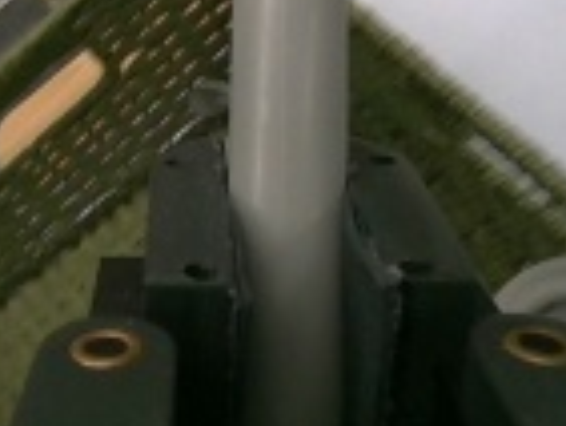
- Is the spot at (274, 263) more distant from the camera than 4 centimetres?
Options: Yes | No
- Yes
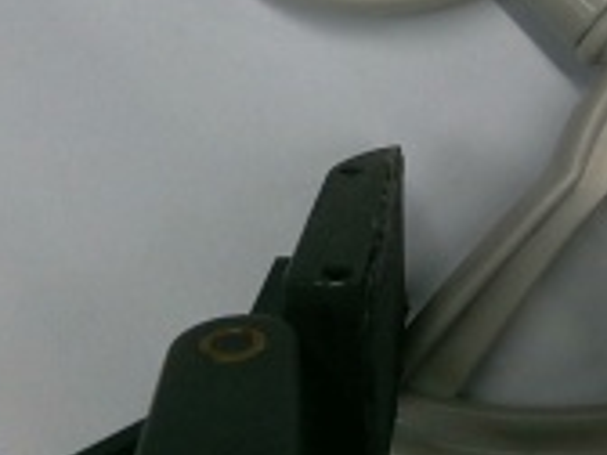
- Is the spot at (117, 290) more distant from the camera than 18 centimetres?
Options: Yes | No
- No
